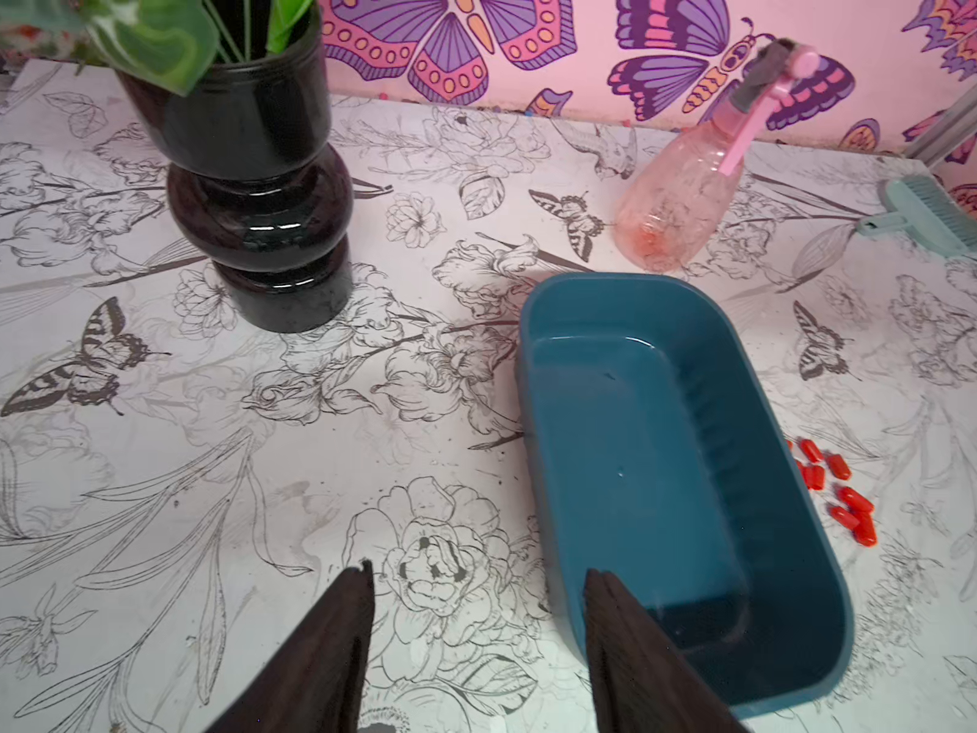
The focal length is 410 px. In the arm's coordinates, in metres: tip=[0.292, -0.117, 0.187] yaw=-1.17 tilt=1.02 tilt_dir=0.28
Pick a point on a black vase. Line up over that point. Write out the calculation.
Black vase: at (257, 209)
Spot straight below the gripper: (425, 611)
Error right in the image: about -0.108 m
Error up in the image: about 0.172 m
Image right, in the arm's axes = (cos(yaw), sin(yaw)) = (cos(-1.17), sin(-1.17)) = (0.390, -0.921)
Image up, in the arm's axes = (-sin(yaw), cos(yaw)) = (0.921, 0.390)
Move = error right * image right + error up * image up = -0.108 * (0.390, -0.921) + 0.172 * (0.921, 0.390) = (0.116, 0.167) m
New position = tip + move = (0.292, -0.117) + (0.116, 0.167) = (0.408, 0.050) m
Length of the move = sqrt(0.116^2 + 0.167^2) = 0.203 m
Already lined up (within 0.02 m)? 0.203 >= 0.02, so no
